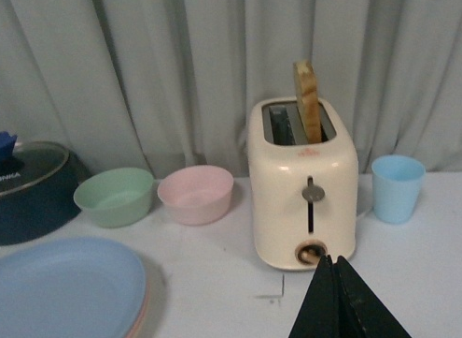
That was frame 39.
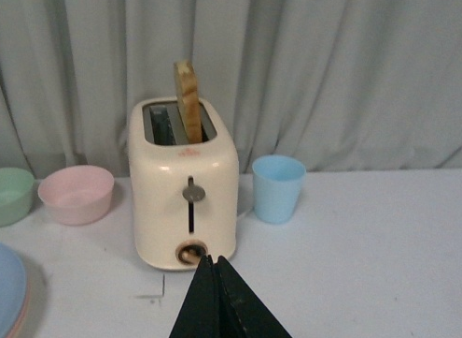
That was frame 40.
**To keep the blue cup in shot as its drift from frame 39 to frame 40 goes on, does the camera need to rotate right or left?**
Left.

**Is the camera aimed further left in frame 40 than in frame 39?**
No.

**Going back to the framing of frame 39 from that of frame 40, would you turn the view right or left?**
Left.

